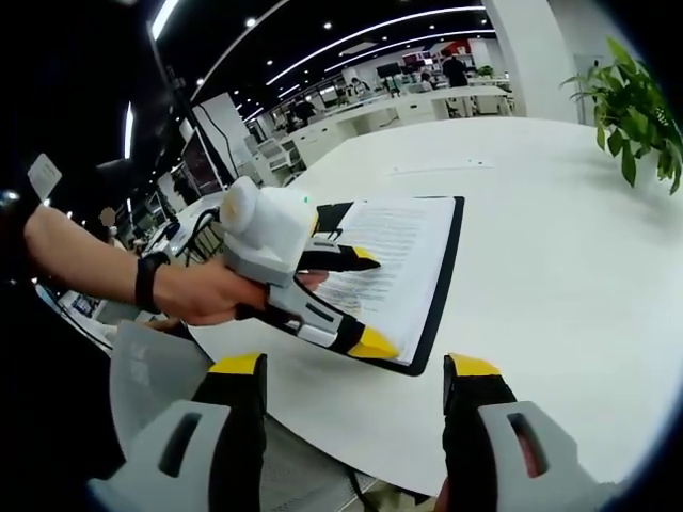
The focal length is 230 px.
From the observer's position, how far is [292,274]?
0.579 ft

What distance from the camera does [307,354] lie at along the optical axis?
0.859 ft

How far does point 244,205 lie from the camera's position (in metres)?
0.134

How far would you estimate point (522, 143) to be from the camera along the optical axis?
17.80 inches

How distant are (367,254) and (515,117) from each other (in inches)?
40.07

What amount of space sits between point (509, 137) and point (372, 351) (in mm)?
755

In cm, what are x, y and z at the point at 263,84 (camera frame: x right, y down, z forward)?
(-220.8, -450.0, 413.8)

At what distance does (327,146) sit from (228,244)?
279.5 cm

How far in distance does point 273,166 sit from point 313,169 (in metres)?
2.723

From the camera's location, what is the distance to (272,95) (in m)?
4.436

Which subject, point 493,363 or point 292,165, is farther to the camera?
point 292,165

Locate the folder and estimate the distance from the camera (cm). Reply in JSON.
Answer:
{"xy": [443, 277], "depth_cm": 26.4}

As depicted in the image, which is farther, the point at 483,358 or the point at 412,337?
the point at 412,337

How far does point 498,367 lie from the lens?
0.163 meters

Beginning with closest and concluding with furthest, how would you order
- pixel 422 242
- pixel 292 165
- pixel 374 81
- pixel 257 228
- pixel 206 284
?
pixel 257 228
pixel 206 284
pixel 422 242
pixel 292 165
pixel 374 81

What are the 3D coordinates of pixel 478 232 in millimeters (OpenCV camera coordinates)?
(192, -43, 296)

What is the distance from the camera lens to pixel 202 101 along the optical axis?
3.084 meters

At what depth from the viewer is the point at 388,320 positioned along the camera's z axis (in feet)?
0.792
